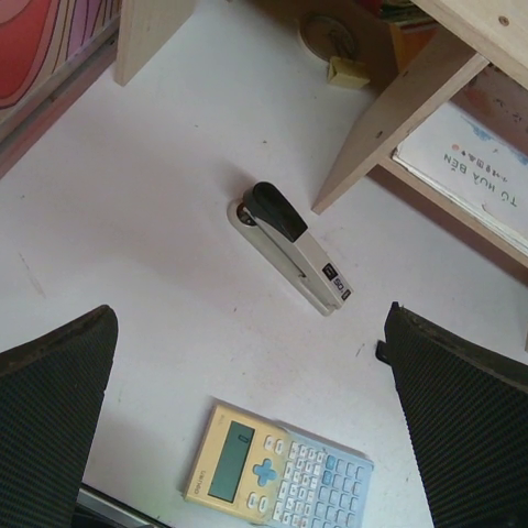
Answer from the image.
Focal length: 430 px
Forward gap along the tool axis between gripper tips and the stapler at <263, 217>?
21.4 centimetres
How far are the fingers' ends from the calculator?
26.4 centimetres
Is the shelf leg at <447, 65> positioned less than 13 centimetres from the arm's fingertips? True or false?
false
